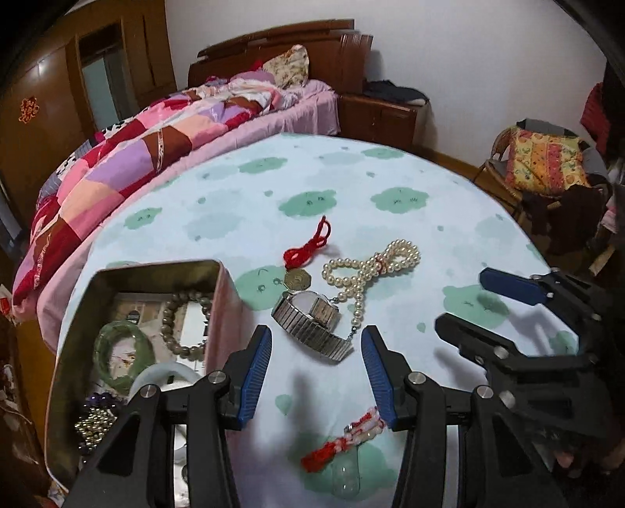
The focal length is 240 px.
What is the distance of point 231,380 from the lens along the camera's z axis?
76 millimetres

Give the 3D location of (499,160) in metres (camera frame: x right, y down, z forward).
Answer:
(0.849, -0.506, 0.782)

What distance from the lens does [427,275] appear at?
195 millimetres

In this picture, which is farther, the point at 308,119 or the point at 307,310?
the point at 308,119

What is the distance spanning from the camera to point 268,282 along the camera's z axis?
0.202 metres

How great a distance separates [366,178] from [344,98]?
4.520ft

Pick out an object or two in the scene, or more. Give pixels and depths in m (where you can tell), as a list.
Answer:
- metal watch (313,321): 0.151 m
- red-cord coin charm (309,250)
- bead bracelet (184,324)
- red tassel pendant (344,446): 0.110 m
- patterned cushion (547,160)
- green bangle (121,356)

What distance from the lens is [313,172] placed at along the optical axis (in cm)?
30.3

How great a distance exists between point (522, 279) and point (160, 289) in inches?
11.65

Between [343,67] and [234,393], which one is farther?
[343,67]

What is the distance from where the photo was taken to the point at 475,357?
0.099 meters

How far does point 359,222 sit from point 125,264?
10.78 inches

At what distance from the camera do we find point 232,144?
852 mm

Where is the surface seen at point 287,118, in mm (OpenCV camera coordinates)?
(-140, -768, 1043)

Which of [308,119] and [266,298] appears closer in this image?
[266,298]

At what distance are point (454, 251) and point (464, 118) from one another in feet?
5.577

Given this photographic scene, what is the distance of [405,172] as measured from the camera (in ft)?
0.969

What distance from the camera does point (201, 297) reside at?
0.182 metres
